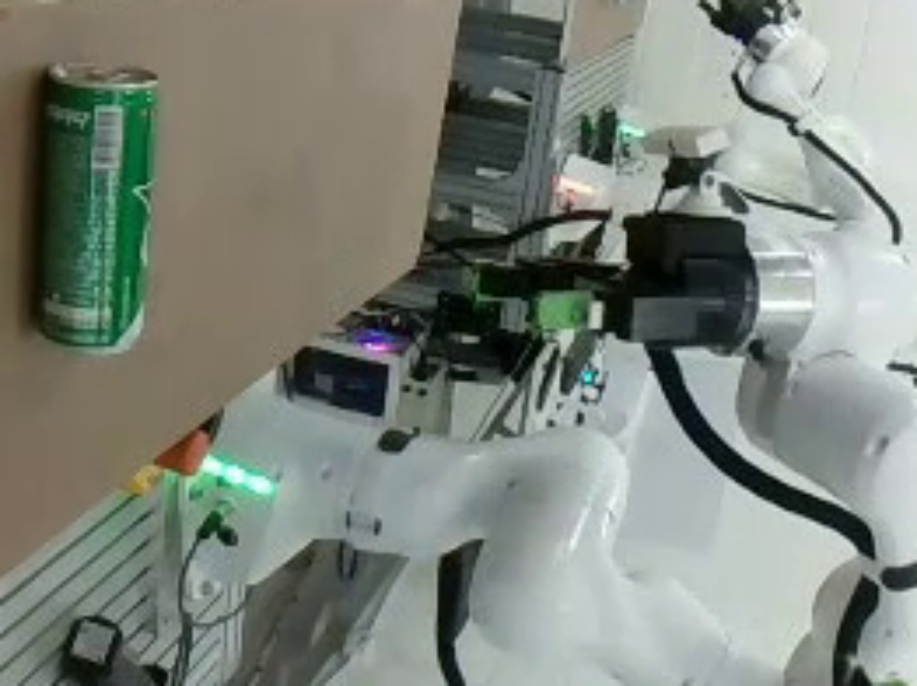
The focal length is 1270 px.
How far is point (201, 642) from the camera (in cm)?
129.9
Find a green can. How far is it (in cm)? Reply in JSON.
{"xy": [92, 204], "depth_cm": 56.9}
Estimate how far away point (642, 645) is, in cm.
104.2
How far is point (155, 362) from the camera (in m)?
0.751
